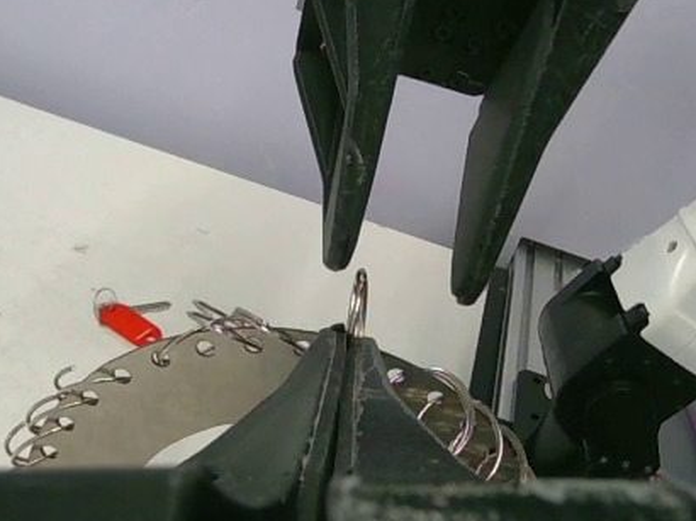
Operator: the camera and the spot at 642,51 more than 0.4 meters apart?
Robot: Yep.
Operator: the camera and the spot at 304,486 more than 0.2 meters apart?
Robot: Nope.
Operator: the camera and the spot at 499,155 more than 0.32 meters apart?
Robot: Nope.
Operator: the camera and the spot at 2,43 more than 0.4 meters apart?
Robot: Yep.
Operator: the camera and the spot at 328,399 more than 0.2 meters apart?
Robot: Nope.
